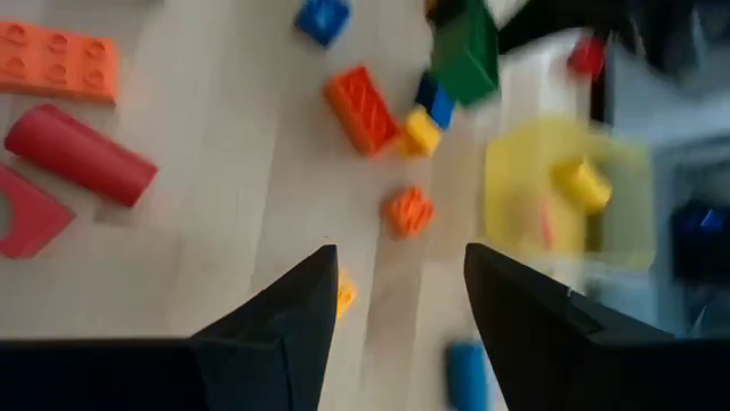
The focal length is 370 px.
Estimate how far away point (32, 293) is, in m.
0.19
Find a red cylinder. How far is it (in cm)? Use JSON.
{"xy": [80, 154], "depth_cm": 18.5}
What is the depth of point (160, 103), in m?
0.23
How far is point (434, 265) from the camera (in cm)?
32.5
